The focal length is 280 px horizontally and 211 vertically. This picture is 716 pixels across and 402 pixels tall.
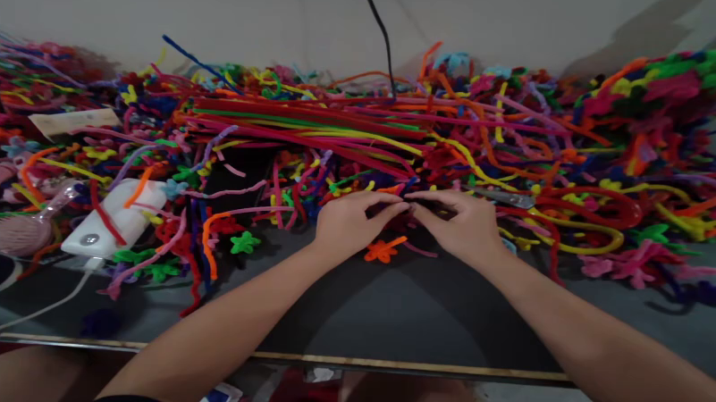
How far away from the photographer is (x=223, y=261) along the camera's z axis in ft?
1.07

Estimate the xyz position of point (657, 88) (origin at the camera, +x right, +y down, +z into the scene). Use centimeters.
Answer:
(29.4, -14.1, 34.2)

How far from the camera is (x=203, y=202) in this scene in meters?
0.35

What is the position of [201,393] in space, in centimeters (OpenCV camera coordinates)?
(-13.0, 21.0, 18.9)

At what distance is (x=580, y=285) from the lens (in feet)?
1.03

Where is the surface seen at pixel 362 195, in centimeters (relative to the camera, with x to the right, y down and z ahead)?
(0.4, -0.5, 31.0)

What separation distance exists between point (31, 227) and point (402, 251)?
0.47 meters

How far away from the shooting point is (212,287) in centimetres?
29.7

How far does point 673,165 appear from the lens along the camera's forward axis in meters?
0.37

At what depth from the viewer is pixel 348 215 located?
0.30 meters

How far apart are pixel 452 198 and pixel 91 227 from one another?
0.42m

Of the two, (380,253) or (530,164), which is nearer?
(380,253)

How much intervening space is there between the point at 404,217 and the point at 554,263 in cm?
18.2

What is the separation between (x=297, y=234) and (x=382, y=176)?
0.515ft

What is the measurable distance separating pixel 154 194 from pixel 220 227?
0.12 m

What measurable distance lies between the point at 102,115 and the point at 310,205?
1.276 feet

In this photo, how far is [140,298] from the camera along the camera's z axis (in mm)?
282

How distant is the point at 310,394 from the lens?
409mm

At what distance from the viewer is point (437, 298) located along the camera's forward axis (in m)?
0.29

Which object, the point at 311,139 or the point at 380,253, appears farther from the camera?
the point at 311,139
